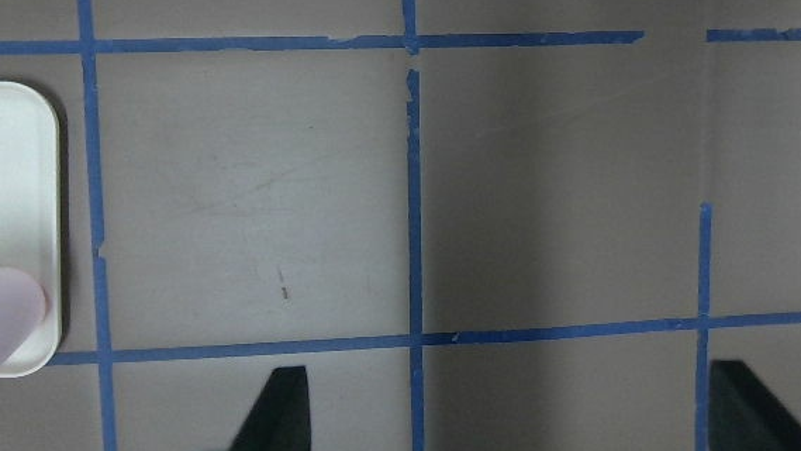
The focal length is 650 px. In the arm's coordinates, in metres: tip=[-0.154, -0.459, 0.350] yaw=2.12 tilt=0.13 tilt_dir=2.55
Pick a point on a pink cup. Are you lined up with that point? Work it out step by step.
Pink cup: pixel (23, 302)
Going straight down, the gripper lands at: (420, 189)
Gap right in the picture ~ -0.286 m
Gap up in the picture ~ -0.069 m
Picture right, in the arm's axes = (cos(yaw), sin(yaw)) = (cos(2.12), sin(2.12)) = (-0.522, 0.853)
Picture up, in the arm's axes = (-sin(yaw), cos(yaw)) = (-0.853, -0.522)
Move = gap right * picture right + gap up * picture up = -0.286 * (-0.522, 0.853) + (-0.069) * (-0.853, -0.522) = (0.208, -0.208) m
Target = tip + move = (-0.154, -0.459) + (0.208, -0.208) = (0.054, -0.667) m
Distance to move = sqrt(0.208**2 + (-0.208)**2) = 0.294 m
Lined up (within 0.02 m)? 0.294 >= 0.02, so no
